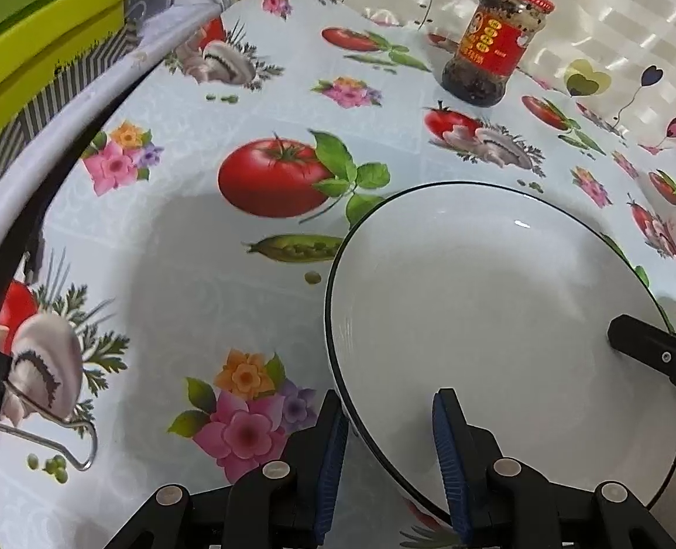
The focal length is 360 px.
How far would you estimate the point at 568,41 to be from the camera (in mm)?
335

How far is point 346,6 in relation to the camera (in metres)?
0.387

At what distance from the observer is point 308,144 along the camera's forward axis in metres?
0.223

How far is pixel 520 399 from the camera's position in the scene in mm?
136

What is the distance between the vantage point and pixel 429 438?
12.2 centimetres

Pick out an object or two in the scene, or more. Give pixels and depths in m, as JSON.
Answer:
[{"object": "big white plate", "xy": [483, 338], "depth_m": 0.152}, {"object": "sauce jar", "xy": [492, 42], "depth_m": 0.250}, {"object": "counter", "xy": [167, 267], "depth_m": 0.161}]

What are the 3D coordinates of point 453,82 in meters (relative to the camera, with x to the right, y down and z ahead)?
(0.105, -0.189, 0.301)

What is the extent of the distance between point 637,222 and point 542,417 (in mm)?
293

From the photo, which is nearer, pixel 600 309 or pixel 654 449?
pixel 654 449

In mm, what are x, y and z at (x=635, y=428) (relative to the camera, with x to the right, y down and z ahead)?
(142, 72, 117)

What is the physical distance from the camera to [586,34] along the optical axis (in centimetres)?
31.5

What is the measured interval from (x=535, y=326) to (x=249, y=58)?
0.990ft

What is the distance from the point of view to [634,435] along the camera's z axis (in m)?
0.115

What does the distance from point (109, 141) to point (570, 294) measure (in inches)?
11.44

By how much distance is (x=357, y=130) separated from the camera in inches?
9.44

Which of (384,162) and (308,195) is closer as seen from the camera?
(308,195)

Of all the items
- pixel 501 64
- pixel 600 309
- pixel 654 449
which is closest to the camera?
pixel 654 449

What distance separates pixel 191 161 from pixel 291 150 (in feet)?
0.205
